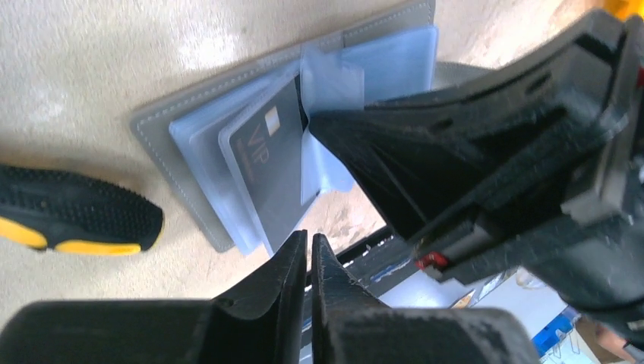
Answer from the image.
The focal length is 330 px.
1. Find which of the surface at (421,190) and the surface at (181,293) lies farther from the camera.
the surface at (181,293)
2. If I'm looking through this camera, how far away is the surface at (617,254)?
9.4 cm
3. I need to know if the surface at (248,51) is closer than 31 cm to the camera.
yes
